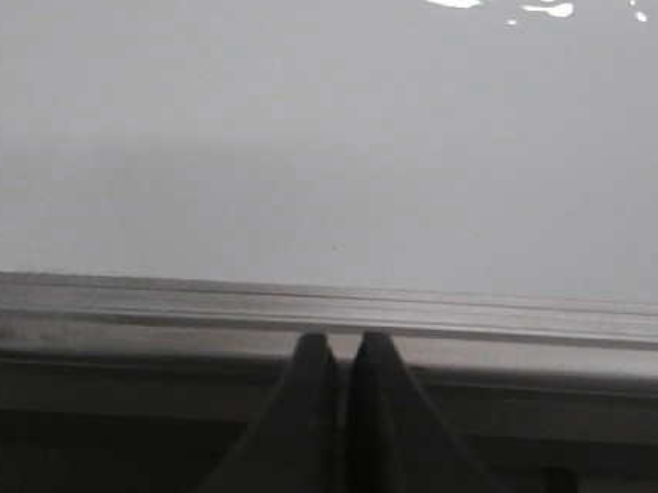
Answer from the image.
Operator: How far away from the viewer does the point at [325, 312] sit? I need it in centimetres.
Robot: approximately 18.9 cm
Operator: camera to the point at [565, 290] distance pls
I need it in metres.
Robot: approximately 0.188 m
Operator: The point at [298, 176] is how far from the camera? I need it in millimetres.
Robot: approximately 194 mm
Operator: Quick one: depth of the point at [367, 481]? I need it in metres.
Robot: approximately 0.092 m
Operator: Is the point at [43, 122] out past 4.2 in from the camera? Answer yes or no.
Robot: yes
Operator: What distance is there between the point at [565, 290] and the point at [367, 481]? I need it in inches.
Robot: approximately 4.4 in
